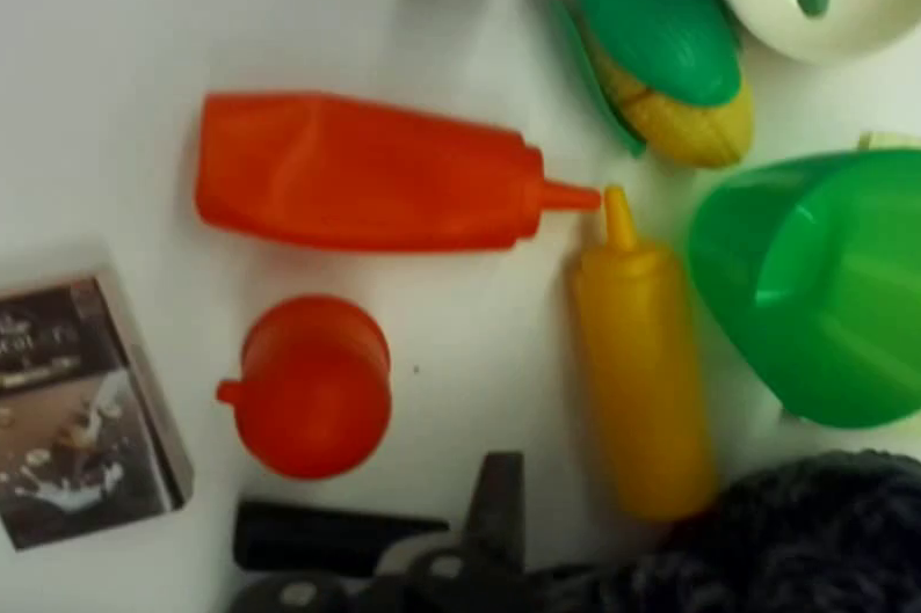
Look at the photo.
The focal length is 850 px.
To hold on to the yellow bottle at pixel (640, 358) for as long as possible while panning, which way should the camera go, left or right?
right
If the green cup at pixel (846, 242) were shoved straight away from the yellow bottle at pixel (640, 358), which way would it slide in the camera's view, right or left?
right
